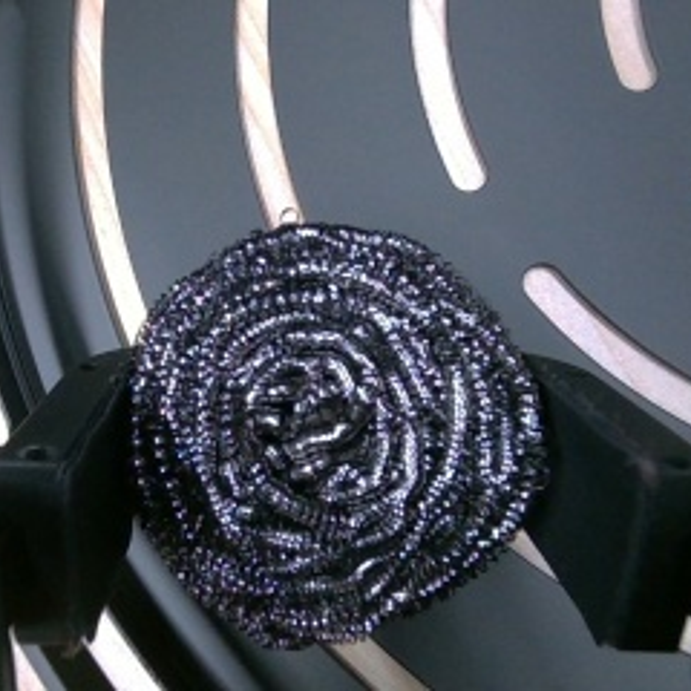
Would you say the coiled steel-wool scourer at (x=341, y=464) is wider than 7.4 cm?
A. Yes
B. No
B.
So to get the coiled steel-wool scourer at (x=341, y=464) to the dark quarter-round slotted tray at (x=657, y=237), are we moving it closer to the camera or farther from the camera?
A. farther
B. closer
A.
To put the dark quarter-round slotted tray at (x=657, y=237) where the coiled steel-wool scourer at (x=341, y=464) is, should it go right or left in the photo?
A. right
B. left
B.
